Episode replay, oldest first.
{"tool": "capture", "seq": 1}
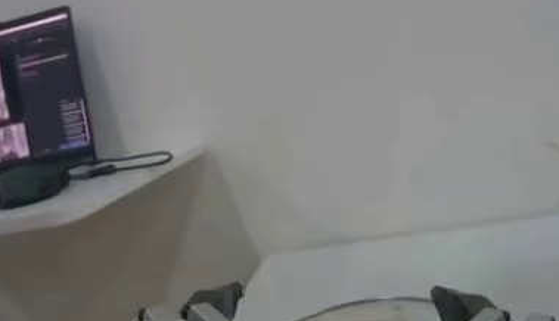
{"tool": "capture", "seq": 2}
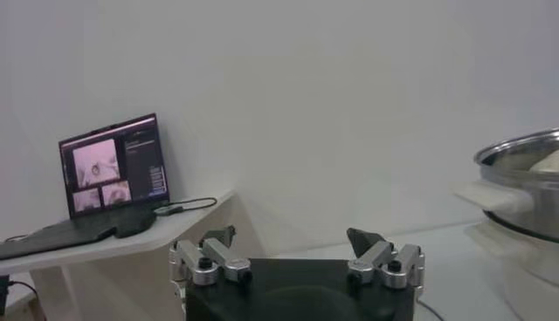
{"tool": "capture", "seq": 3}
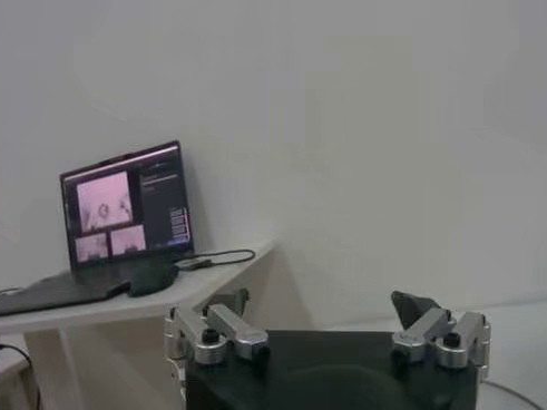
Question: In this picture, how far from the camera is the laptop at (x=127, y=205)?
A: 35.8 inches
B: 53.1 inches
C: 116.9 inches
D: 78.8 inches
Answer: A

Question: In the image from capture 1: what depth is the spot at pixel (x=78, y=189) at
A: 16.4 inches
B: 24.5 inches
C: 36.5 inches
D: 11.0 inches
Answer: B

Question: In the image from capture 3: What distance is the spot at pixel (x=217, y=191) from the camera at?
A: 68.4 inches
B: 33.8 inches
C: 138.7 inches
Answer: B

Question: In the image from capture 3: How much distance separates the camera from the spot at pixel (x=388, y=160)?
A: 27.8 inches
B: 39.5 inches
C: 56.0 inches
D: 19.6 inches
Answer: A

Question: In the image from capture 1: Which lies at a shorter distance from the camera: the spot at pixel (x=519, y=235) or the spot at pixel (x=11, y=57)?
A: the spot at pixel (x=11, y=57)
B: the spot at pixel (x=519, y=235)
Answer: B

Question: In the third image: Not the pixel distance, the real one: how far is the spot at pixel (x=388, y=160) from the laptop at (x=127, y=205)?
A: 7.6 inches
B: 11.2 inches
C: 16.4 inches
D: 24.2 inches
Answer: D

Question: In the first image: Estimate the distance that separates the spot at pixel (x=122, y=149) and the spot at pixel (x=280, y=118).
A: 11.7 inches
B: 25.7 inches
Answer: A

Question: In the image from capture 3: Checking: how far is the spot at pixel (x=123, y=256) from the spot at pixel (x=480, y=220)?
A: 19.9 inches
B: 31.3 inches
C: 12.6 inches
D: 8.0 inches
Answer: B

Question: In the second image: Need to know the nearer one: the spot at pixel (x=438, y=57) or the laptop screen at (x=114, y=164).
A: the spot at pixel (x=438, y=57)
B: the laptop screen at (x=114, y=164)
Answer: A

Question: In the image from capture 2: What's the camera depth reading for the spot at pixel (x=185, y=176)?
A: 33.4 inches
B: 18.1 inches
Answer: A

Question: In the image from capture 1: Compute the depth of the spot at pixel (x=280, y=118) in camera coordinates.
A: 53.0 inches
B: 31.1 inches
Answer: B

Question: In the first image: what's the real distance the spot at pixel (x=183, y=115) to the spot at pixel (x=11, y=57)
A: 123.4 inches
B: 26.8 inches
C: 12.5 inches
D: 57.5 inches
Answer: C

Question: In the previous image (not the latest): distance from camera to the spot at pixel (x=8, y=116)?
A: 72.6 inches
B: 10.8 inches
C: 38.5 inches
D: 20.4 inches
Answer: C

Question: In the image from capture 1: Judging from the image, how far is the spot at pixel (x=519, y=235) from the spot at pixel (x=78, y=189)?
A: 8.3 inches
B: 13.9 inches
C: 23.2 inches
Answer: C

